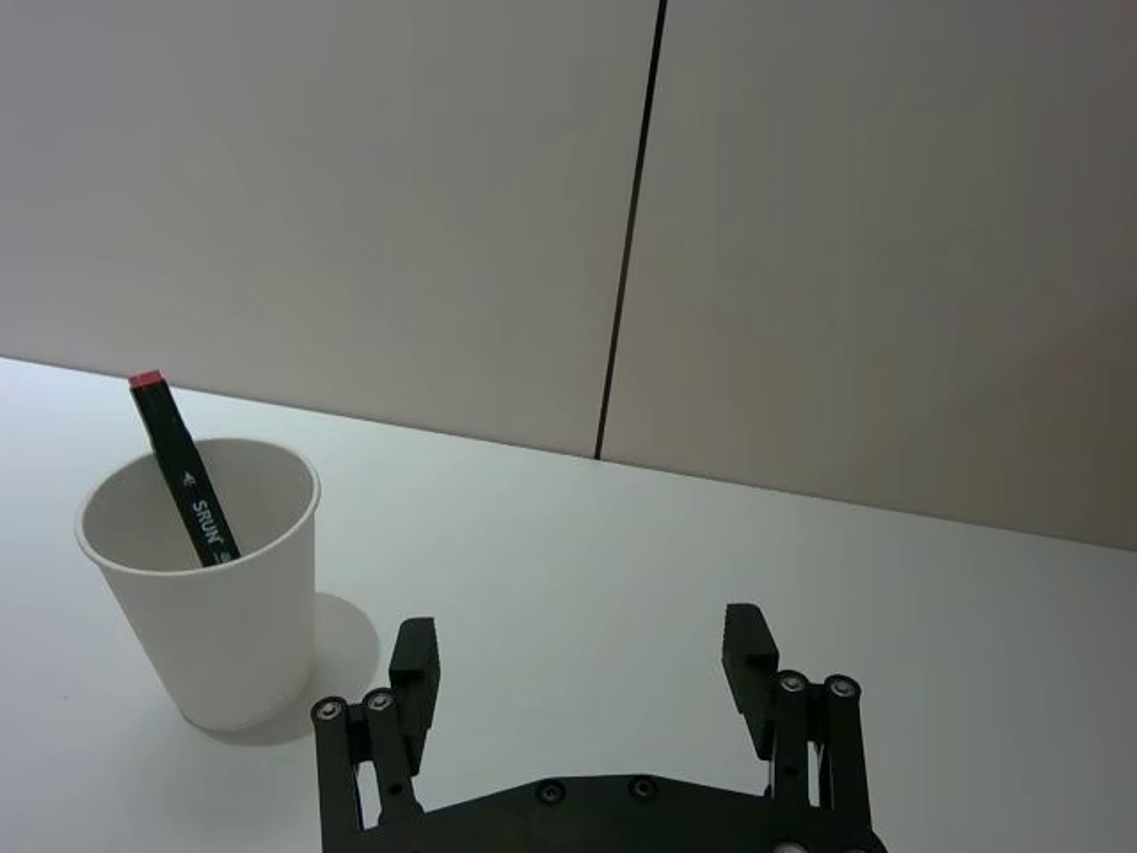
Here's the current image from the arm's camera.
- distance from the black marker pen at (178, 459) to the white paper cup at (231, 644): 83mm
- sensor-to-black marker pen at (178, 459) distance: 298mm
